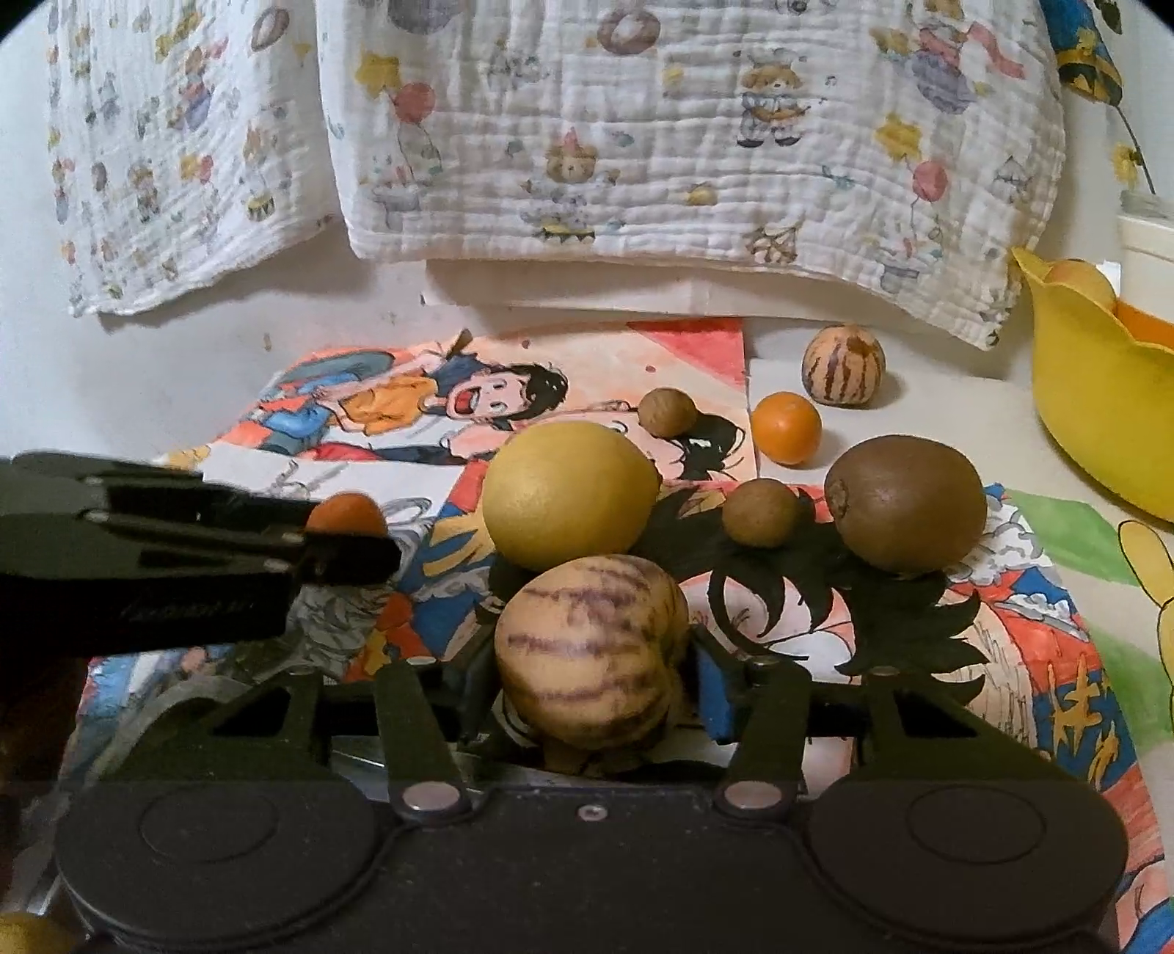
How wide is the striped cream melon, for grasping purposes? Answer in inches. Digits only.
=> 1.7
distance camera the yellow lemon
Answer in inches. Digits only.
=> 7.0
closer one? the striped cream melon / the kiwi
=> striped cream melon
